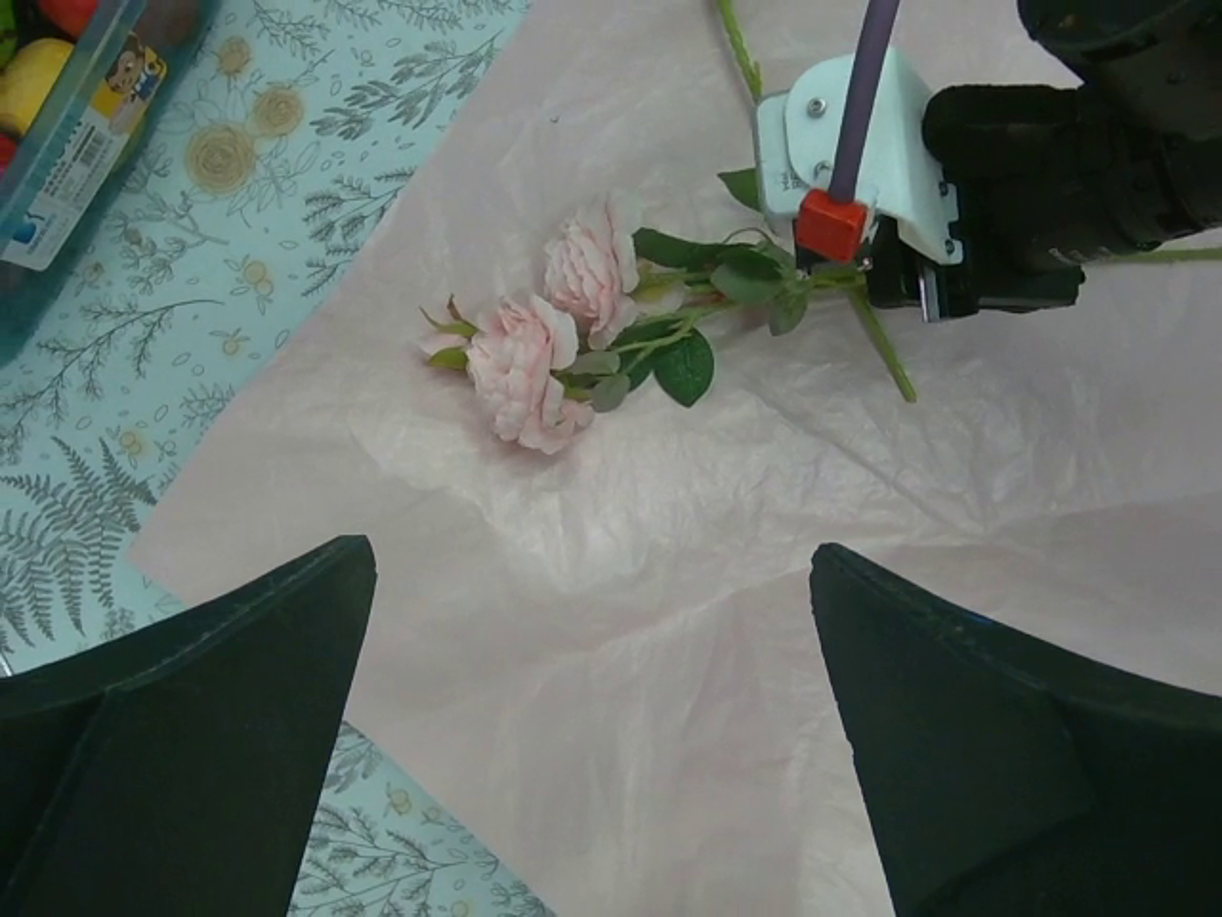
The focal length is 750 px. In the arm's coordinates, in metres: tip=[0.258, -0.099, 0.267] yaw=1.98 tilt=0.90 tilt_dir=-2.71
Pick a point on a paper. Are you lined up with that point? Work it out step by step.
Paper: at (592, 667)
Going straight down, the gripper lands at: (606, 510)
Gap right in the image ≈ -0.007 m
Gap up in the image ≈ -0.080 m
Image right, in the arm's axes = (cos(yaw), sin(yaw)) = (cos(1.98), sin(1.98)) = (-0.398, 0.917)
Image up, in the arm's axes = (-sin(yaw), cos(yaw)) = (-0.917, -0.398)
Move = gap right × image right + gap up × image up = -0.007 × (-0.398, 0.917) + (-0.080) × (-0.917, -0.398) = (0.076, 0.025) m
New position = tip + move = (0.258, -0.099) + (0.076, 0.025) = (0.334, -0.074) m
Distance to move = √(0.076² + 0.025²) = 0.080 m
Lined up (within 0.02 m)? 0.080 ≥ 0.02, so no
